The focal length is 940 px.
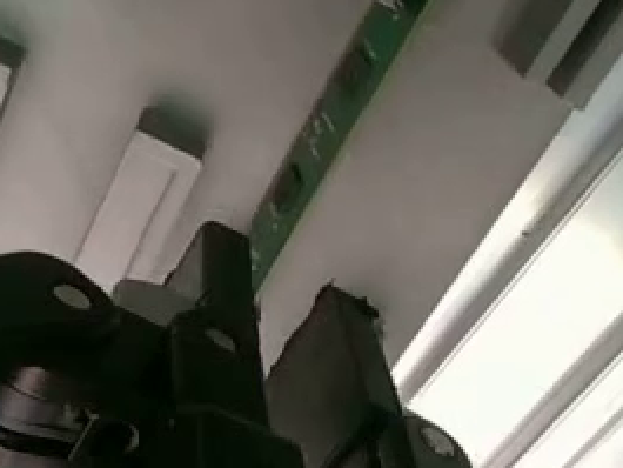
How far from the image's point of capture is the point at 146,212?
22.2 cm

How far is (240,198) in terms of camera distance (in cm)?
23.2

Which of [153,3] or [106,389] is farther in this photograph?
[153,3]

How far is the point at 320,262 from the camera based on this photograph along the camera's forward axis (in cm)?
24.0

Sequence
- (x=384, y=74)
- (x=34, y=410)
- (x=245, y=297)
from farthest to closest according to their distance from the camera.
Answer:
(x=384, y=74), (x=245, y=297), (x=34, y=410)

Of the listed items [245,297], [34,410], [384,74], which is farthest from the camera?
[384,74]

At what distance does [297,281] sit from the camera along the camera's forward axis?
0.242 metres

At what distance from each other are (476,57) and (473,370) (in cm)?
9.0

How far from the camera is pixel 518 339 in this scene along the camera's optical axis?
0.263 metres

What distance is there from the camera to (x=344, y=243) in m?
0.239

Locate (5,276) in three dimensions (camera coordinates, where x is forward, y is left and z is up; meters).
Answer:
(0.108, 0.036, -0.005)

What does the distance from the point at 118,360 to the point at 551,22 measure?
0.132 m

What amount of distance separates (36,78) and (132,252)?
0.152 feet

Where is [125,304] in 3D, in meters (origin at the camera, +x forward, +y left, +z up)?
(0.123, 0.025, -0.009)

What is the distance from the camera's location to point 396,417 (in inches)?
5.03

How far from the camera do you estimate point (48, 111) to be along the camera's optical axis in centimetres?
22.0

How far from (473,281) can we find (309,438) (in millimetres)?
128

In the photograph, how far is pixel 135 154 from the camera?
0.216 metres

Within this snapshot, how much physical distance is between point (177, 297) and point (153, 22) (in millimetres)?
100

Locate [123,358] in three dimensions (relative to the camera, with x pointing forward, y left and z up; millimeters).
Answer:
(111, 23, -15)

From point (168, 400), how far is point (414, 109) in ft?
0.445

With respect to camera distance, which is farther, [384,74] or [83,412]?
[384,74]

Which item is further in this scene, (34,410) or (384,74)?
(384,74)
